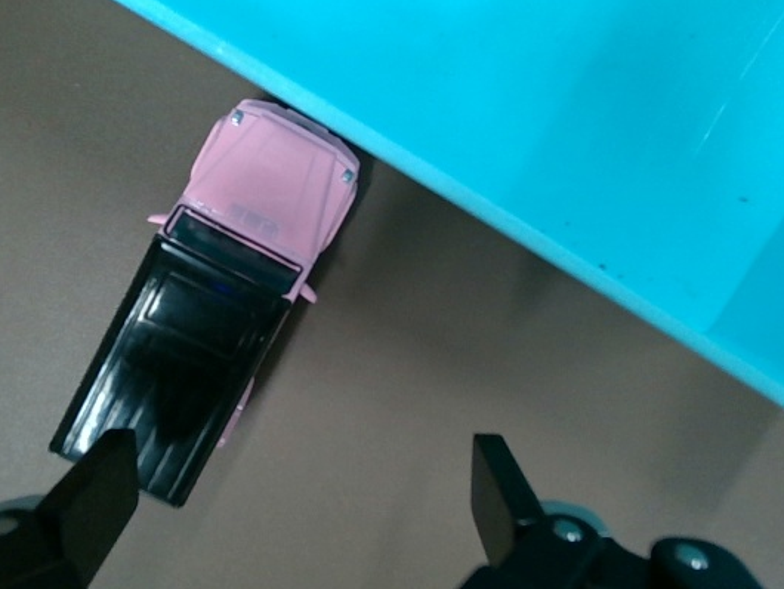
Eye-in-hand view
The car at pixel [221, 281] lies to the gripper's left.
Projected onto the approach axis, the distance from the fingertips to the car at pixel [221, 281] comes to 0.9 centimeters.
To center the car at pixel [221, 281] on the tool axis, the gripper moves 2.6 centimeters to the left and 4.6 centimeters up.
